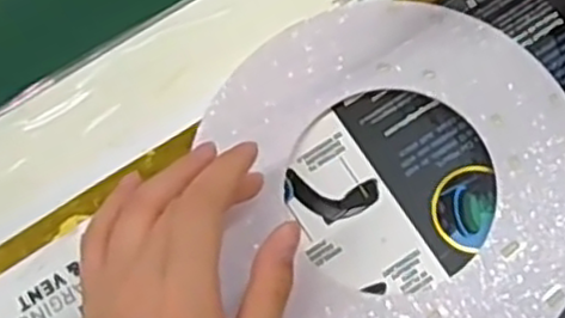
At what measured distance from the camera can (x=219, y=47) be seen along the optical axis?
0.44 meters

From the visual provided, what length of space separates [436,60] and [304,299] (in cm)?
13.6

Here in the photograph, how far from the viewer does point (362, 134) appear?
0.42 meters

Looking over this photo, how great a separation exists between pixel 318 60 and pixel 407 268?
114 millimetres

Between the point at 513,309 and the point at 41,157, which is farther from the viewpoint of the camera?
the point at 41,157

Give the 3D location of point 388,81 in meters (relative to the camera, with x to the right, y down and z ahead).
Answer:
(0.054, -0.039, 0.412)

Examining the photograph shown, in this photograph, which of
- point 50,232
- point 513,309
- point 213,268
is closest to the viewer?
point 213,268

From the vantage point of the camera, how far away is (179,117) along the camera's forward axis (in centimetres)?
43.6

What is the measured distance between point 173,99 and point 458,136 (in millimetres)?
149

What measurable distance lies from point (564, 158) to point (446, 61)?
0.08 m

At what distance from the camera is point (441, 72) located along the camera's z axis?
409 mm

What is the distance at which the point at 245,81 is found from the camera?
0.42 metres

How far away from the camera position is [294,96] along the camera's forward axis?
418 millimetres

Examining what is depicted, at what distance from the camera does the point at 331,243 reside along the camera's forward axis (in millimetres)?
403

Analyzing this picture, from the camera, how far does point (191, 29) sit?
446 mm

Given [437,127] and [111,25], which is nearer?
[437,127]

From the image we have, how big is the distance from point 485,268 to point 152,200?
15.7 cm

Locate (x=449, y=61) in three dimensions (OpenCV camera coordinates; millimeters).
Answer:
(84, -49, 409)

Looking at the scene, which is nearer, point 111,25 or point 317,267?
point 317,267

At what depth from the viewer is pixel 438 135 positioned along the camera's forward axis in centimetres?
41.0

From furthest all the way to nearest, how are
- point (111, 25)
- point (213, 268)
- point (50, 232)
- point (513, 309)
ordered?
point (111, 25), point (50, 232), point (513, 309), point (213, 268)

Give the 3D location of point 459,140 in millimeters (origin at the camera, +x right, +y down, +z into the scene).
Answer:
(89, -9, 407)
